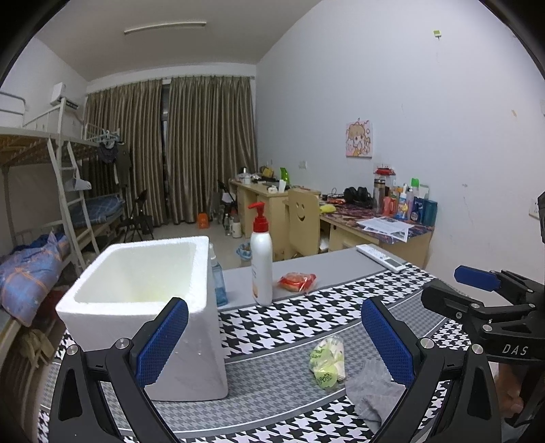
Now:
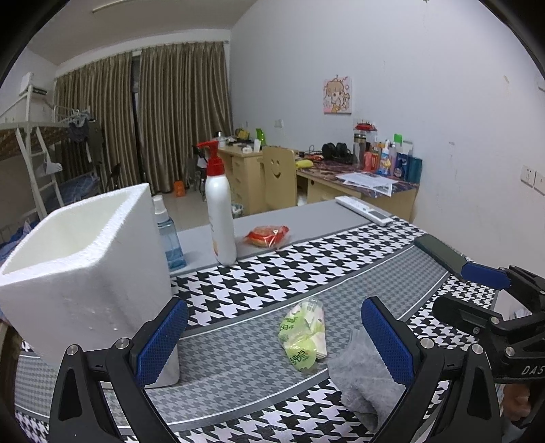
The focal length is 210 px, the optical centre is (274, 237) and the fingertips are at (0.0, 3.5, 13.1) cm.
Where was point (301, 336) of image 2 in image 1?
[327, 362]
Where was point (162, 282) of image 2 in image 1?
[216, 318]
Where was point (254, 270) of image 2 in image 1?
[287, 310]
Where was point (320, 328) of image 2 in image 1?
[340, 357]
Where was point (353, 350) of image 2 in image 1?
[365, 375]
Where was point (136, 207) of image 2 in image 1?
[208, 260]
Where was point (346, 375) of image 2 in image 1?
[359, 393]
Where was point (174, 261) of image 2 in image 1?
[218, 299]
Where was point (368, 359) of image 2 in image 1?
[377, 381]
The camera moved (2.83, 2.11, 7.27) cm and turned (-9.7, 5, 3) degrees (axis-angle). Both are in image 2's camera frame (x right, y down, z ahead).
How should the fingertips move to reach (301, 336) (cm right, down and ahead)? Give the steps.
In image 1: (327, 362)
Lens distortion: too large to triangulate
Depth ≈ 19.5 cm
Right of the camera ≈ 2.7 cm
Down from the camera ≈ 10.0 cm
From the fingertips = (right, down, depth) − fingertips = (2.7, 10.0, 19.5) − (0.0, 3.5, 13.1) = (2.7, 6.5, 6.4) cm
If I closed now, would that point be between the fingertips? no
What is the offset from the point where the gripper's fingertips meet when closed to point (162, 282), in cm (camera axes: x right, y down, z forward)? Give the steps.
In image 1: (216, 318)
Lens distortion: too large to triangulate
Depth ≈ 22.3 cm
Right of the camera ≈ -13.4 cm
Down from the camera ≈ 5.4 cm
From the fingertips = (right, down, depth) − fingertips = (-13.4, 5.4, 22.3) − (0.0, 3.5, 13.1) = (-13.4, 1.9, 9.2) cm
If I closed now, would that point be between the fingertips? no
